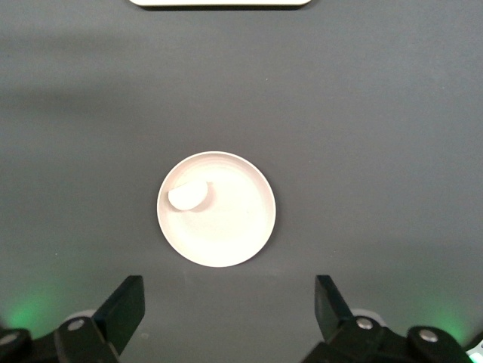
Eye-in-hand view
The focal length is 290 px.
distance from camera to the plate at column 220, row 234 in cm?
From the viewpoint of this photo, the plate at column 220, row 234 is 50.5cm away.
The plate at column 220, row 234: how wide in cm?
The span of the plate at column 220, row 234 from edge to edge is 19.6cm.
